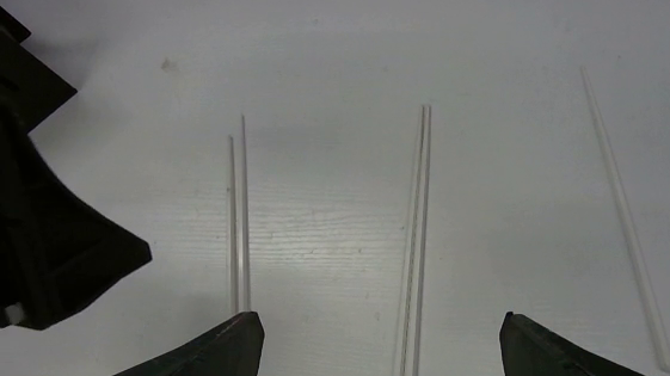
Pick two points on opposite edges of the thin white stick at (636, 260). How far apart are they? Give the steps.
Actual span: about 22.9 cm
Edges: (581, 68), (668, 372)
Apparent span = sqrt((668 - 581)^2 + (372 - 68)^2) = 316 px
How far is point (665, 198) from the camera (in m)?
0.323
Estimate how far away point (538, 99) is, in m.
0.358
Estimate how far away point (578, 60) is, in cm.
36.2
